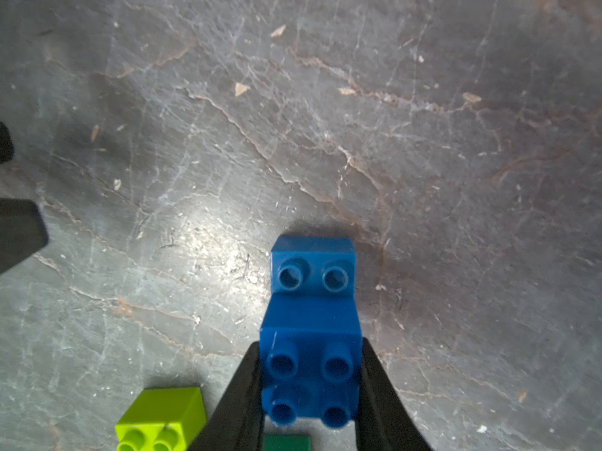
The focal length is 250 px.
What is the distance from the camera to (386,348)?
11.9 centimetres

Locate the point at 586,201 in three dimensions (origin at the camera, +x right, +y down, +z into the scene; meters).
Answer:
(0.114, -0.009, 0.098)

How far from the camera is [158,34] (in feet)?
0.322

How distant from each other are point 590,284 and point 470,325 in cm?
5.1

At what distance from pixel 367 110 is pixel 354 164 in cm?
2.0

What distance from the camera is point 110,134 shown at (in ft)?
0.355

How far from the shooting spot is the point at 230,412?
0.194 ft

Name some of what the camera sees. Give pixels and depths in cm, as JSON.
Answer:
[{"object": "grey mat", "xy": [499, 156], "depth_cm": 9.7}]

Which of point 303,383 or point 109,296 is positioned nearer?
point 303,383

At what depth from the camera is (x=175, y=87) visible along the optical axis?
0.334 ft

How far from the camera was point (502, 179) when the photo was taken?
0.099 m

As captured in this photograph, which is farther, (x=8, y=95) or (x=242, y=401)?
(x=8, y=95)

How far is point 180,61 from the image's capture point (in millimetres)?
100

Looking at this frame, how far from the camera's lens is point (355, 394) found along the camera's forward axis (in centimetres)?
7.4

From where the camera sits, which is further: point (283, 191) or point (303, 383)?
point (283, 191)

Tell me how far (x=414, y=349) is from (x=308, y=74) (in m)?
0.122

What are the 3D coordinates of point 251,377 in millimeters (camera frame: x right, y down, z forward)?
(-13, 38, 70)

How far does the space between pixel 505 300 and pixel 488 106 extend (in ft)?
0.253
